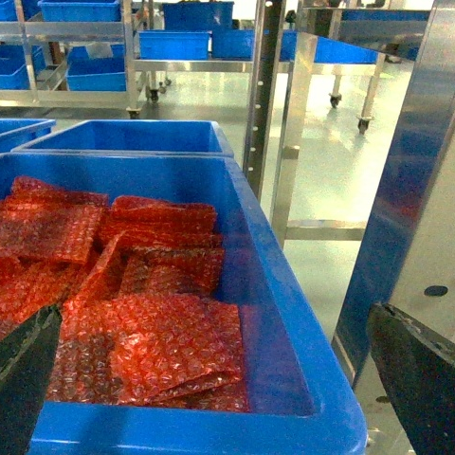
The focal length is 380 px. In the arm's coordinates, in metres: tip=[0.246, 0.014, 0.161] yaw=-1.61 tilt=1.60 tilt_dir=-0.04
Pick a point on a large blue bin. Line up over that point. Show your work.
Large blue bin: pixel (306, 411)
Where the gripper would land: (202, 429)
Offset right in the image ≈ 0.040 m
Offset up in the image ≈ 0.013 m
Image right, in the arm's axes = (cos(yaw), sin(yaw)) = (cos(-1.61), sin(-1.61)) = (-0.039, -0.999)
Image up, in the arm's axes = (-sin(yaw), cos(yaw)) = (0.999, -0.039)
Move = offset right × image right + offset up × image up = 0.040 × (-0.039, -0.999) + 0.013 × (0.999, -0.039) = (0.011, -0.040) m
Target = tip + move = (0.246, 0.014) + (0.011, -0.040) = (0.257, -0.026) m
Length of the move = √(0.011² + (-0.040)²) = 0.041 m
Lined up to begin with (within 0.02 m)? 0.041 ≥ 0.02, so no
